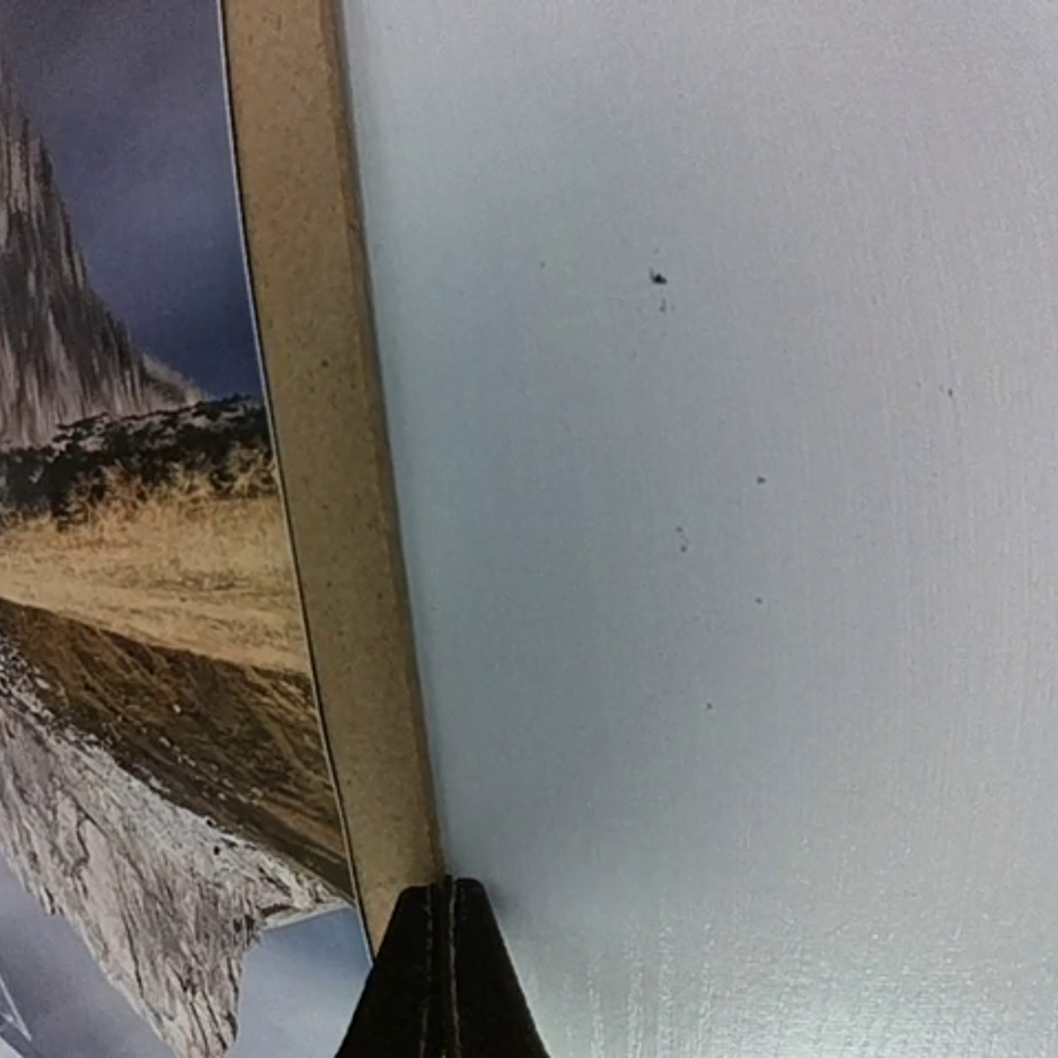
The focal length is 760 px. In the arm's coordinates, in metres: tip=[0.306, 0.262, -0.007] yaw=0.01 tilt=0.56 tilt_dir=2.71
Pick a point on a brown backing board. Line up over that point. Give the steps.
Brown backing board: at (283, 42)
Where the gripper would land: (447, 910)
Error right in the image ≈ -0.019 m
Error up in the image ≈ 0.111 m
Image right, in the arm's axes = (cos(yaw), sin(yaw)) = (cos(0.01), sin(0.01)) = (1.000, 0.010)
Image up, in the arm's axes = (-sin(yaw), cos(yaw)) = (-0.010, 1.000)
Move = error right · image right + error up · image up = -0.019 · (1.000, 0.010) + 0.111 · (-0.010, 1.000) = (-0.020, 0.111) m
Target = tip + move = (0.306, 0.262) + (-0.020, 0.111) = (0.286, 0.373) m
Length of the move = √((-0.020)² + 0.111²) = 0.113 m
Lined up before moving (within 0.02 m)? 0.113 ≥ 0.02, so no
